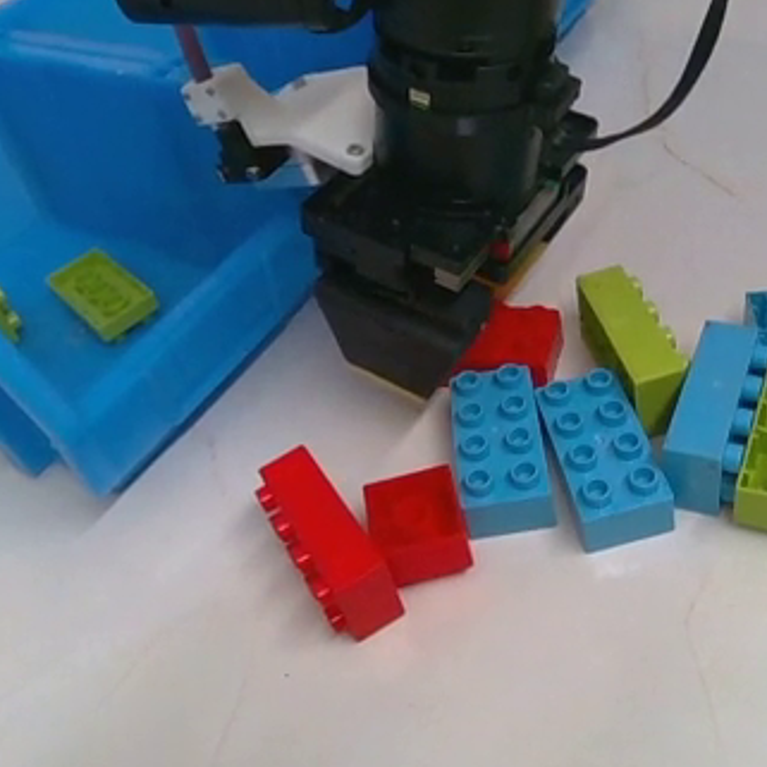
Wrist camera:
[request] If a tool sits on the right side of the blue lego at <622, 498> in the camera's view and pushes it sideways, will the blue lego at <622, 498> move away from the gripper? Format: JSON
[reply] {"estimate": "no"}
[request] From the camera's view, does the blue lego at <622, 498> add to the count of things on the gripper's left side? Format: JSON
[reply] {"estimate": "no"}
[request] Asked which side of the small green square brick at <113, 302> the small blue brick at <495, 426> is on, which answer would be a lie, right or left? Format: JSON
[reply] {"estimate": "left"}
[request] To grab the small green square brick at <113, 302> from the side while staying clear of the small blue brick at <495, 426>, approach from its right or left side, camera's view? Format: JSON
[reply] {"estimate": "left"}
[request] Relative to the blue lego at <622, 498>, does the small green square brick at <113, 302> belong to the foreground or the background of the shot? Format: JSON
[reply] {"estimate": "the background"}
